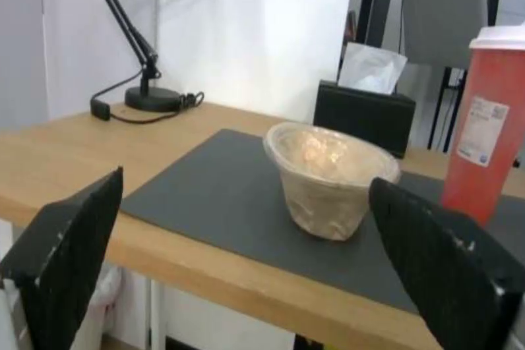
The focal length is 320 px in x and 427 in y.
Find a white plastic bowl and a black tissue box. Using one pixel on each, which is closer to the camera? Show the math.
White plastic bowl: at (330, 167), depth: about 43.7 cm
Black tissue box: at (373, 117), depth: about 67.8 cm
Compare the depths: 43.7 < 67.8
Closer: white plastic bowl
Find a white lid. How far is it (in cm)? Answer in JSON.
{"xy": [521, 37], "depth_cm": 35.1}
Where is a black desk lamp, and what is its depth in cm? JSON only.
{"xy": [154, 99], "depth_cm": 76.6}
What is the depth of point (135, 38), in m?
0.788
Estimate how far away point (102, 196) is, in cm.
11.4
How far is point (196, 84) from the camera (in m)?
0.965
